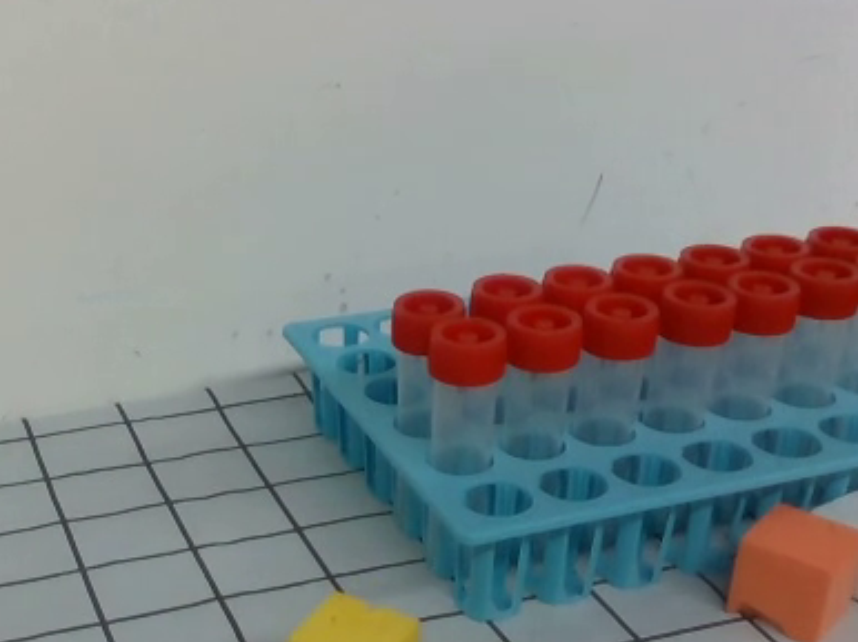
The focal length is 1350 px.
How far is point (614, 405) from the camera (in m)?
0.549
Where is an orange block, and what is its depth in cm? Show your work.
Location: (801, 558)
Opposite edges: (739, 555), (853, 593)
Span in the image = √((853 − 739)² + (593 − 555)²) = 120 px
Actual span ≈ 4.6 cm
Distance from the camera = focal length × actual span / span in the image = 1350 × 4.6 / 120 = 51.7 cm
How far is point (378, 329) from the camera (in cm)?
64.9
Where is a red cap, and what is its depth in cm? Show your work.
Location: (619, 323)
Opposite edges: (583, 327), (659, 327)
Span in the image = 659 − 583 = 76 px
Actual span ≈ 2.8 cm
Distance from the camera = focal length × actual span / span in the image = 1350 × 2.8 / 76 = 49.7 cm
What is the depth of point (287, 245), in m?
0.677
